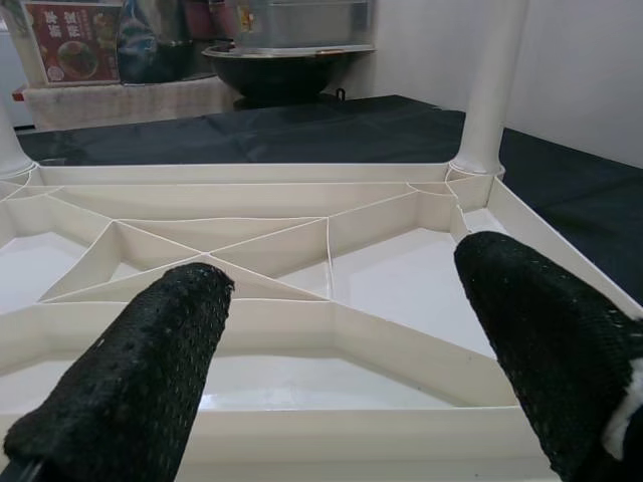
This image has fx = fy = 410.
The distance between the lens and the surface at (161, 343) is 6.7 cm.
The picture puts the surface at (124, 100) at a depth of 105.4 cm.
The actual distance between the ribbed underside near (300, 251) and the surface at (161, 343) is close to 23.1 cm.
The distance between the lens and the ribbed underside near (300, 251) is 29.7 cm.
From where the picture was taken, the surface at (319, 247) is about 30.5 cm away.
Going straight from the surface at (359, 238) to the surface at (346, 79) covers 83.0 cm.
